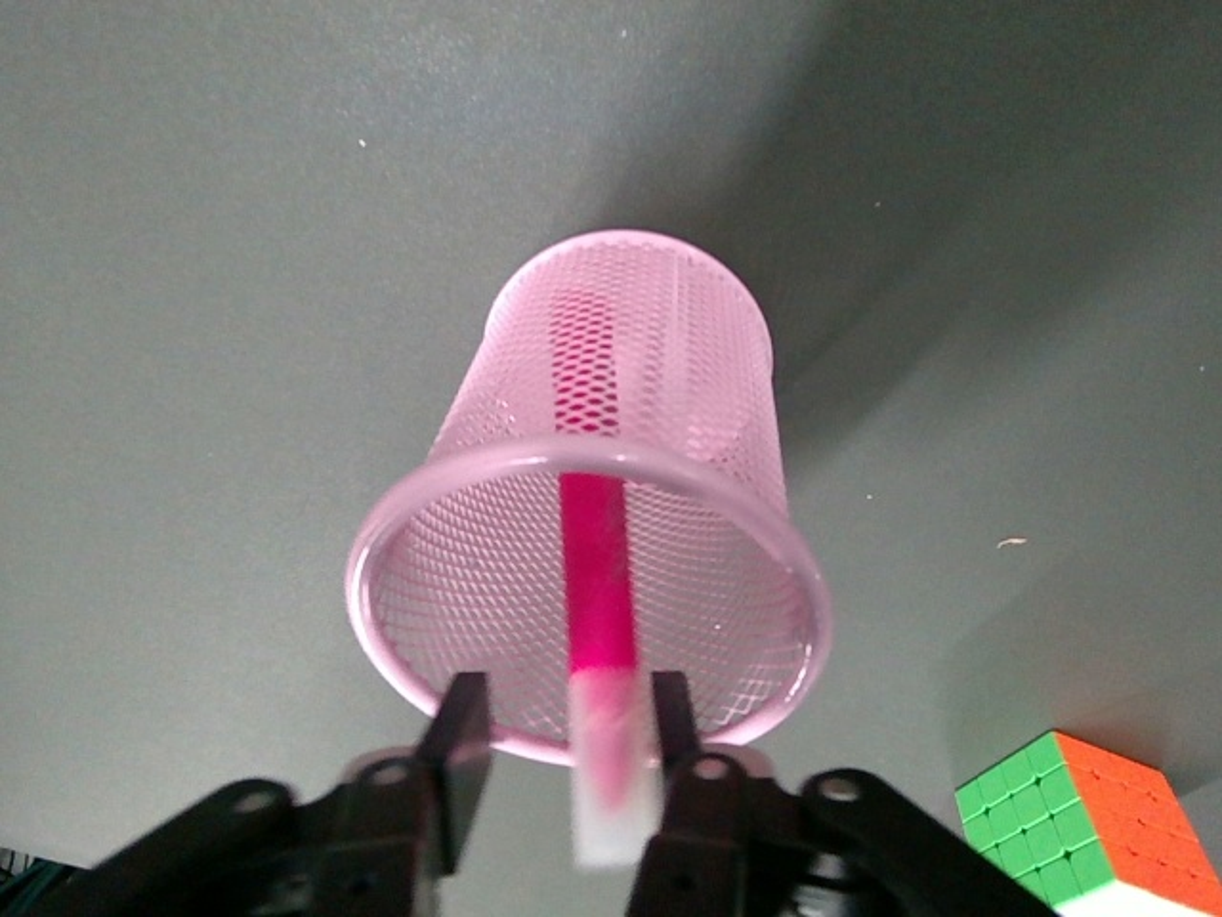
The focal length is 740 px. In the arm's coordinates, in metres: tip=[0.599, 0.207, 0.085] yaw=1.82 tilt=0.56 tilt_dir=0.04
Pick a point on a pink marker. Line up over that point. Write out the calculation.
Pink marker: at (598, 572)
Spot straight below the gripper: (570, 745)
Gap right in the picture ≈ 0.006 m
Gap up in the picture ≈ 0.042 m
Picture right, in the arm's axes = (cos(yaw), sin(yaw)) = (cos(1.82), sin(1.82)) = (-0.247, 0.969)
Picture up, in the arm's axes = (-sin(yaw), cos(yaw)) = (-0.969, -0.247)
Move = gap right × picture right + gap up × picture up = 0.006 × (-0.247, 0.969) + 0.042 × (-0.969, -0.247) = (-0.042, -0.005) m
Target = tip + move = (0.599, 0.207) + (-0.042, -0.005) = (0.557, 0.202) m
Length of the move = √((-0.042)² + (-0.005)²) = 0.042 m
Already lined up (within 0.02 m)? 0.042 ≥ 0.02, so no
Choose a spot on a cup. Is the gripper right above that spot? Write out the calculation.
Cup: at (631, 384)
Spot straight below the gripper: (570, 745)
Gap right in the picture ≈ 0.011 m
Gap up in the picture ≈ 0.081 m
Picture right, in the arm's axes = (cos(yaw), sin(yaw)) = (cos(1.82), sin(1.82)) = (-0.247, 0.969)
Picture up, in the arm's axes = (-sin(yaw), cos(yaw)) = (-0.969, -0.247)
Move = gap right × picture right + gap up × picture up = 0.011 × (-0.247, 0.969) + 0.081 × (-0.969, -0.247) = (-0.081, -0.009) m
Target = tip + move = (0.599, 0.207) + (-0.081, -0.009) = (0.518, 0.198) m
Length of the move = √((-0.081)² + (-0.009)²) = 0.081 m
Lined up (within 0.02 m)? 0.081 ≥ 0.02, so no
